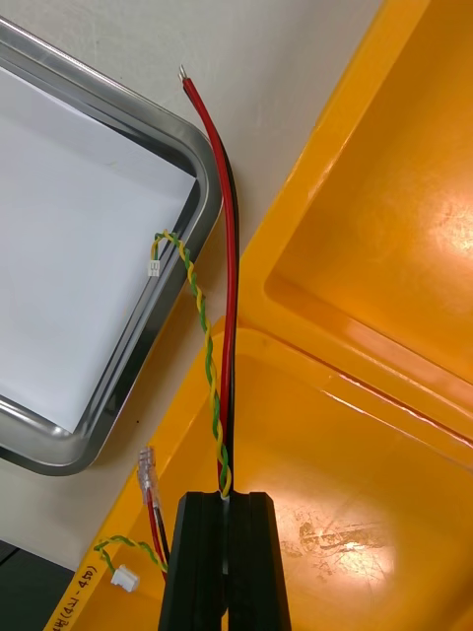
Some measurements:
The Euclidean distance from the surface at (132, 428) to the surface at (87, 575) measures 3.9 inches.
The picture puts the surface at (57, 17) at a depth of 8.8 inches.
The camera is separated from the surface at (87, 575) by 10.1 inches.
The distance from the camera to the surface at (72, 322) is 10.8 inches.
